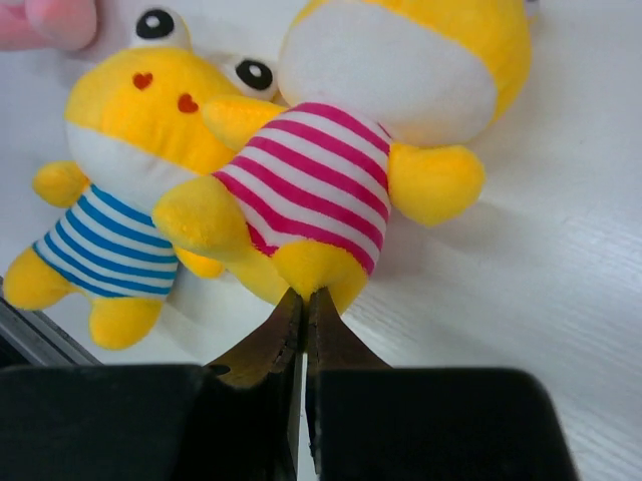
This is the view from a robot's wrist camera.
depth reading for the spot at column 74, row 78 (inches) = 14
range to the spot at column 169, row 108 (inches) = 9
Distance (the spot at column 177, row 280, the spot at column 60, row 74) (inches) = 9
